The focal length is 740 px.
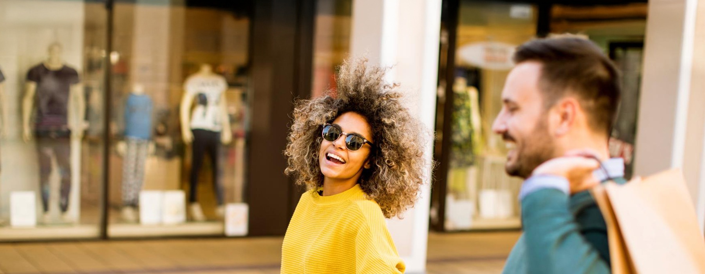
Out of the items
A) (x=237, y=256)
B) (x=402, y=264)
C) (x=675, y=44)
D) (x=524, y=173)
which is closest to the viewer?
(x=524, y=173)

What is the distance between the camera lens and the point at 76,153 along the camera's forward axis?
753 cm

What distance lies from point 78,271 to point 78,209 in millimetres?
1605

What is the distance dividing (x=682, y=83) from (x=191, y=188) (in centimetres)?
495

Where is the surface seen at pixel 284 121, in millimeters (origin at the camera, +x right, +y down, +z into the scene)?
(-739, -167, 8039)

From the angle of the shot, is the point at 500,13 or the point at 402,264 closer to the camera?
the point at 402,264

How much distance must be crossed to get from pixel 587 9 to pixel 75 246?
6.35 meters

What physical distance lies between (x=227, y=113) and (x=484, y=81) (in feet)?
9.87

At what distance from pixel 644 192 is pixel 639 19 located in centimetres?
837

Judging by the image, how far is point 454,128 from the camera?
8703mm

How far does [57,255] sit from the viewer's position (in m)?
6.77

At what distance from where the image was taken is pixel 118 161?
767 cm

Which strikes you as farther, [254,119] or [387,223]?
[254,119]

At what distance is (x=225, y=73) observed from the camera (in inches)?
313

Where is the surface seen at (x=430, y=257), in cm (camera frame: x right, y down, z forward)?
(77, 119, 732)

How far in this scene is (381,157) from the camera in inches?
89.8

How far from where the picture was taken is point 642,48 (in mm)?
8844

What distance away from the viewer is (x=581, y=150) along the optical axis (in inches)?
42.3

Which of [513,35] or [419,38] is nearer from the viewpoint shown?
[419,38]

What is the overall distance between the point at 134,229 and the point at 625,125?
5849 millimetres

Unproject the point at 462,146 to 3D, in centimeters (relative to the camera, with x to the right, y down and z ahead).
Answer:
(131, 12, 881)

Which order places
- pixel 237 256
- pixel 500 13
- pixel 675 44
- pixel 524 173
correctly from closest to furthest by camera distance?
1. pixel 524 173
2. pixel 675 44
3. pixel 237 256
4. pixel 500 13

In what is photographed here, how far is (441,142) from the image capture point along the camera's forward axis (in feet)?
28.6
